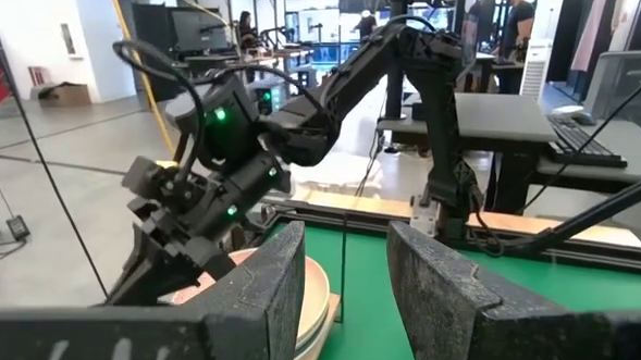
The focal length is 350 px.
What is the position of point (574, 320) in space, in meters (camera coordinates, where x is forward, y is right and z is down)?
(0.038, 0.028, 0.015)

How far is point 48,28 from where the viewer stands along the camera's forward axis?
5337mm

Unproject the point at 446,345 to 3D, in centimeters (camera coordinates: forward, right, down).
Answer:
(6.8, 2.5, 3.2)

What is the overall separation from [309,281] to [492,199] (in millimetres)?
744

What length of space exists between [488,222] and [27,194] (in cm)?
380.3

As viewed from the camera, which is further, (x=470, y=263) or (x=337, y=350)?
(x=337, y=350)

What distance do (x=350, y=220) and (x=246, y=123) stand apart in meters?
0.463

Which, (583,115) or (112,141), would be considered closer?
(583,115)

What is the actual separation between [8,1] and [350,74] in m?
7.155

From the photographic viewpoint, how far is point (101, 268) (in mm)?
2104

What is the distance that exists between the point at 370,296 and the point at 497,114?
0.756 meters

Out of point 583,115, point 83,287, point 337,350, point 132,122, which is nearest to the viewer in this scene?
point 337,350

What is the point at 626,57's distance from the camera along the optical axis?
5.227 ft

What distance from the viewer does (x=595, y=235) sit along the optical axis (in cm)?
69.7

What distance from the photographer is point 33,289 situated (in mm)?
1941

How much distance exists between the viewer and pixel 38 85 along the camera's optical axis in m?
5.650

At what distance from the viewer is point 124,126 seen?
16.561 feet

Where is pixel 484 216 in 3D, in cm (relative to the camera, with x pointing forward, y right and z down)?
(77.9, 36.3, 8.2)

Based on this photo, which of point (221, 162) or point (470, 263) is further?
point (221, 162)

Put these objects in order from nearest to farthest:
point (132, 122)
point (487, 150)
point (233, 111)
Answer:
point (233, 111)
point (487, 150)
point (132, 122)

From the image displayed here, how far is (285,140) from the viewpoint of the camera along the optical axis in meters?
0.372

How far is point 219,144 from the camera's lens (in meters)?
0.337

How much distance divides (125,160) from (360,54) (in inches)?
156.49
